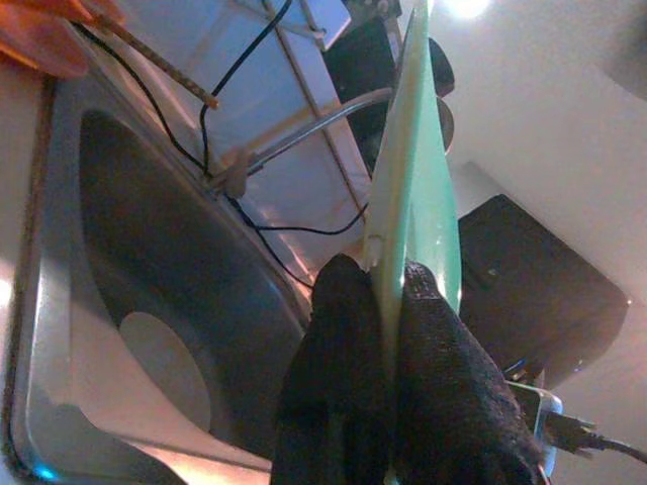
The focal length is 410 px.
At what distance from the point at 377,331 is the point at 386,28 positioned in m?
0.67

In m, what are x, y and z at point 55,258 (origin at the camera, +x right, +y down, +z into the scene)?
(-0.133, 0.006, 0.202)

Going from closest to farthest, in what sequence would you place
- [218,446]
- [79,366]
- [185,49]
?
[79,366]
[218,446]
[185,49]

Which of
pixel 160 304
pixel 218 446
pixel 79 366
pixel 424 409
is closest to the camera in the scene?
pixel 424 409

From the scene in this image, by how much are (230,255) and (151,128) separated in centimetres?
21.1

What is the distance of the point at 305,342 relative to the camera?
0.07 meters

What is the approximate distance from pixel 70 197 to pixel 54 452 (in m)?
0.16

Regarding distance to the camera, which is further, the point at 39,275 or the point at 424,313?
the point at 39,275

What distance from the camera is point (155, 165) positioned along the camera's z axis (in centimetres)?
47.5

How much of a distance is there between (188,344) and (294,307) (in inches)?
6.94

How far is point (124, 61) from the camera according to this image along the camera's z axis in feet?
1.51

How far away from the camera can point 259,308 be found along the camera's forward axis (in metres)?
0.66

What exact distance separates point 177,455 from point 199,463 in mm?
19

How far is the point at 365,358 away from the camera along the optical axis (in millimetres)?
64

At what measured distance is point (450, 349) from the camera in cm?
6.5

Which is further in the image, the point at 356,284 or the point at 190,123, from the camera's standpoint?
the point at 190,123

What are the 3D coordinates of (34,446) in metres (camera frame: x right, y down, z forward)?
(-0.100, 0.069, 0.142)

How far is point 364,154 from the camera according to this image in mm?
710

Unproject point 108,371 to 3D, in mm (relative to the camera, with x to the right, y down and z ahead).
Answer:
(-103, 60, 195)

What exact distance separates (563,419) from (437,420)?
25.1 centimetres

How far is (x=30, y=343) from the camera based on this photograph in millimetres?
158

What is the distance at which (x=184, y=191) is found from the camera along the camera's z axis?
1.702ft

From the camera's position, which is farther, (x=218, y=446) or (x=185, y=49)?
(x=185, y=49)
